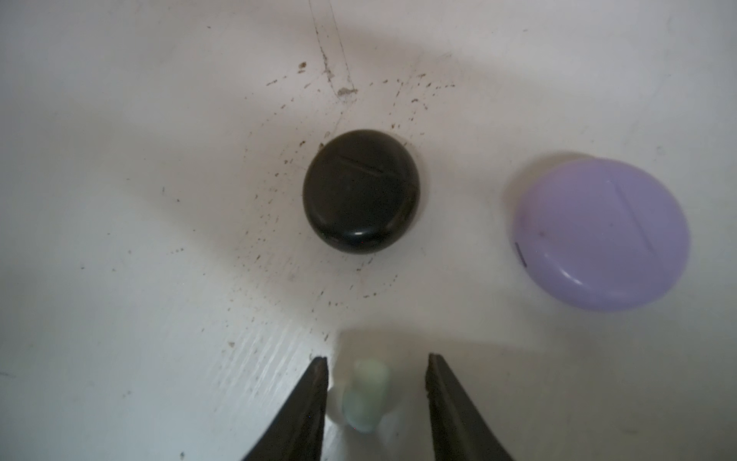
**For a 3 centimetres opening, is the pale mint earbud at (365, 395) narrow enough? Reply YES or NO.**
YES

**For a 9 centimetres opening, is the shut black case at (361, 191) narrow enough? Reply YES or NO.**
YES

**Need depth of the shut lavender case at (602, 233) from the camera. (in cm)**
approx. 8.1 centimetres

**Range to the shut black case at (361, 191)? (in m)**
approx. 0.100 metres

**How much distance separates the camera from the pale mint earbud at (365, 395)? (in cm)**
approx. 9.9 centimetres

